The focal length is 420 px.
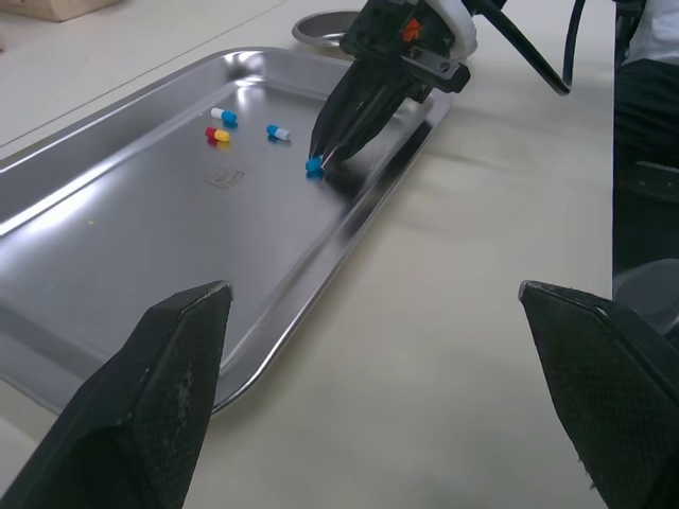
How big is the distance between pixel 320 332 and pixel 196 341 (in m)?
0.111

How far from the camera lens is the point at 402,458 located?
0.483 ft

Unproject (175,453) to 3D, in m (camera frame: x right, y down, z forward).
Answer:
(-0.027, 0.032, 0.067)

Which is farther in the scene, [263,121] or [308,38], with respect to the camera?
[308,38]

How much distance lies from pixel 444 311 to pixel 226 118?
0.224m

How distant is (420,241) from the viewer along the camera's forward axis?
22.8 cm

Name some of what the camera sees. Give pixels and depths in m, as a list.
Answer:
- red-yellow capsule (218, 134): 0.296 m

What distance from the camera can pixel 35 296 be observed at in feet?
0.650

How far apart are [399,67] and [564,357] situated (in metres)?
0.202

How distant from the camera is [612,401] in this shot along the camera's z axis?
0.069 metres

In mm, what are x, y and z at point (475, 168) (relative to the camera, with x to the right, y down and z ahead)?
(88, -58, 276)

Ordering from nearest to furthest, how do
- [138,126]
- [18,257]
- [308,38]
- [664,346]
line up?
[664,346]
[18,257]
[138,126]
[308,38]

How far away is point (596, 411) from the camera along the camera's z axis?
0.240ft

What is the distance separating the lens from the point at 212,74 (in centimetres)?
34.7

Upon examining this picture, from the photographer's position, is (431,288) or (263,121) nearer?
(431,288)

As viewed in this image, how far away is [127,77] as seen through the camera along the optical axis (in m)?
0.384

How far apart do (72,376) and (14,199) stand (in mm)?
151

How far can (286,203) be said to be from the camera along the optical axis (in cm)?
24.9
